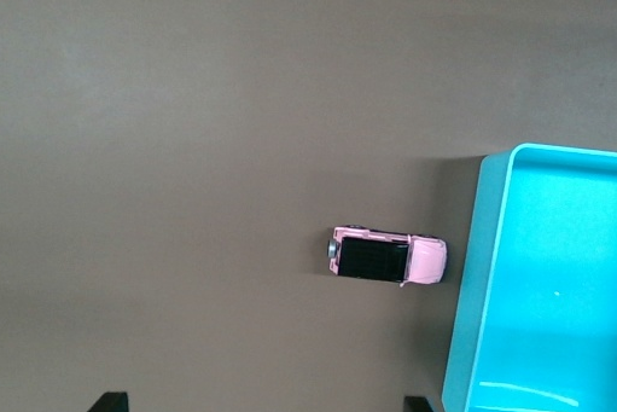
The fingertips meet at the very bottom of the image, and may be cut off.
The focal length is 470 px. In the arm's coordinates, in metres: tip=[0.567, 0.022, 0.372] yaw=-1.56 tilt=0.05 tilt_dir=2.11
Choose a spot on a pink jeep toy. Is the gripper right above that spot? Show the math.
Pink jeep toy: at (361, 253)
Going straight down, the gripper lands at: (302, 240)
Error right in the picture ≈ 0.063 m
Error up in the picture ≈ -0.007 m
Picture right, in the arm's axes = (cos(yaw), sin(yaw)) = (cos(-1.56), sin(-1.56)) = (0.011, -1.000)
Picture up, in the arm's axes = (-sin(yaw), cos(yaw)) = (1.000, 0.011)
Move = error right * picture right + error up * picture up = 0.063 * (0.011, -1.000) + (-0.007) * (1.000, 0.011) = (-0.006, -0.063) m
Target = tip + move = (0.567, 0.022) + (-0.006, -0.063) = (0.561, -0.041) m
Distance to move = sqrt((-0.006)^2 + (-0.063)^2) = 0.063 m
Lined up (within 0.02 m)? 0.063 >= 0.02, so no
